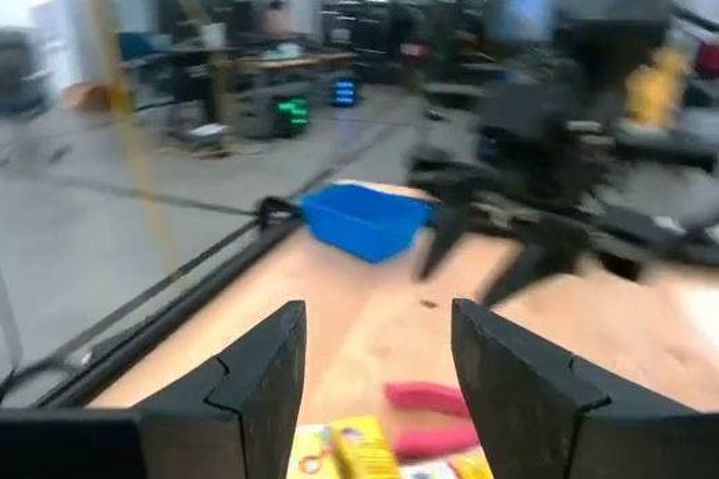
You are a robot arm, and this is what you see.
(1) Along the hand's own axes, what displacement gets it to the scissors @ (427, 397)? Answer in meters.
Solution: right 0.061 meters, down 0.177 meters, forward 0.182 meters
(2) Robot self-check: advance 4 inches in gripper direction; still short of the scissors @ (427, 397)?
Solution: yes
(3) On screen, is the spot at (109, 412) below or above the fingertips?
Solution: below
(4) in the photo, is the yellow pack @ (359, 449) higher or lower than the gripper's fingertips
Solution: lower
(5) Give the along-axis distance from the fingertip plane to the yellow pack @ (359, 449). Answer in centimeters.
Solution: 12.6 centimeters
